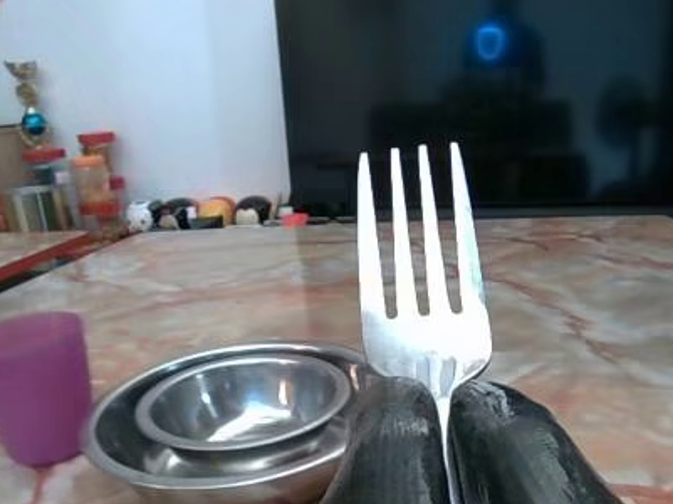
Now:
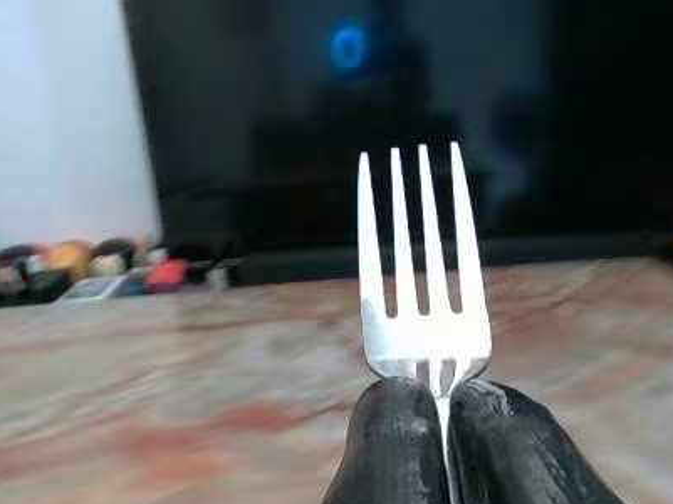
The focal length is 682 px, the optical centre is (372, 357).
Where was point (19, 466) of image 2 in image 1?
[218, 297]
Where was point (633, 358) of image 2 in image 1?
[610, 266]
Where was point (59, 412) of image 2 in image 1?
[236, 277]
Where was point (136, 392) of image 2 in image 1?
[282, 271]
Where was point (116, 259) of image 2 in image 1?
[253, 212]
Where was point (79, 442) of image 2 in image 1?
[251, 289]
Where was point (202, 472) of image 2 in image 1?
[323, 302]
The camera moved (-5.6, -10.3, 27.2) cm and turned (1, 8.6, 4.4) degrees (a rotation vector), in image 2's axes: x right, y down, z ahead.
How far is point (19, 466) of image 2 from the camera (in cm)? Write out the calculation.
In image 1: (218, 297)
Lens distortion: small
Without the rotation = (218, 297) rotated by (-1, -8.6, -4.4) degrees = (102, 323)
Parallax in y = 323 - 466 = -143 px
Pixels from centre = 323 - 357 = -34 px
Depth = (focal length × move down - pixels from centre × move ahead) / parallax = (682 × (-10.3) - (-34) × 27.2) / (-143) = (-7024.6 - (-924.8)) / (-143) = -6099.8 / (-143) = 42.7 cm
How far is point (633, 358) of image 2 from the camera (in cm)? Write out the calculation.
In image 1: (610, 266)
Lens distortion: small
Without the rotation = (610, 266) rotated by (-1, -8.6, -4.4) degrees = (493, 268)
Parallax in x = 493 - 633 = -140 px
Pixels from centre = 493 - 372 = 121 px
Depth = (focal length × move right - pixels from centre × move ahead) / parallax = (682 × (-5.6) - 121 × 27.2) / (-140) = (-3819.2 - 3291.2) / (-140) = -7110.4 / (-140) = 50.8 cm
